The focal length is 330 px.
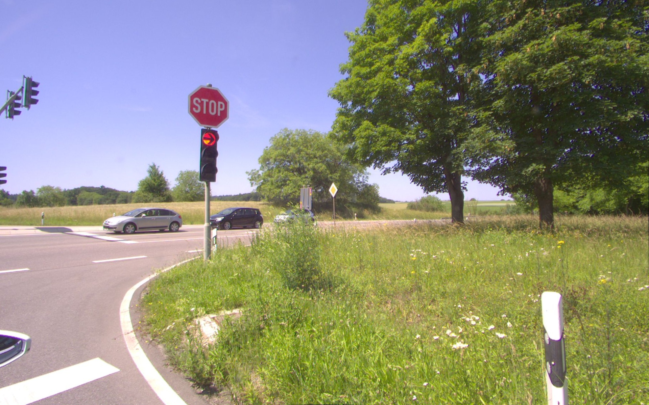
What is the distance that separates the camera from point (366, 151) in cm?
1361

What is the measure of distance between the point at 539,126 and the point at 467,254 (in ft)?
31.9

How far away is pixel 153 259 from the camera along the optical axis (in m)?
10.4

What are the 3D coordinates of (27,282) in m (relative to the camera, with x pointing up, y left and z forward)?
(-1.49, 6.21, 6.93)

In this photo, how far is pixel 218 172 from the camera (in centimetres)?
735

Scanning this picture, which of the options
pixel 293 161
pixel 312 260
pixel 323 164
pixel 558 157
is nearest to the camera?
pixel 312 260

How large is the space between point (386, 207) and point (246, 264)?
198 ft

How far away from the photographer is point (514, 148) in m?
11.2

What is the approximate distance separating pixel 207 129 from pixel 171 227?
49.9 feet

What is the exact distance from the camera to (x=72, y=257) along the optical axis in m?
10.3

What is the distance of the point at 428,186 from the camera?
16.8 metres

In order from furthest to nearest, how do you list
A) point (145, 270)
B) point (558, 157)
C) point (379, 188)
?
point (379, 188), point (558, 157), point (145, 270)

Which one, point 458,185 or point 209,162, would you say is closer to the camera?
point 209,162

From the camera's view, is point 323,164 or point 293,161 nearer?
point 293,161

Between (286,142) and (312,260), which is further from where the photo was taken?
(286,142)

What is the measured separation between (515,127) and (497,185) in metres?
5.76

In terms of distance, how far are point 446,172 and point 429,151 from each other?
7.54 ft

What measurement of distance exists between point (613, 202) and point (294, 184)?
37.9m

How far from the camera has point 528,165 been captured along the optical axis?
11258 millimetres

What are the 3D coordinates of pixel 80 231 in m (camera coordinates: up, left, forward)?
(-1.26, 14.01, 19.07)

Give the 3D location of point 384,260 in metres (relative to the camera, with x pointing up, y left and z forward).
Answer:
(-1.08, -1.29, 7.21)

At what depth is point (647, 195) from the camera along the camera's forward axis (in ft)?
110

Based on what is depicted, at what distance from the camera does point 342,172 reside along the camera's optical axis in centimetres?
5260
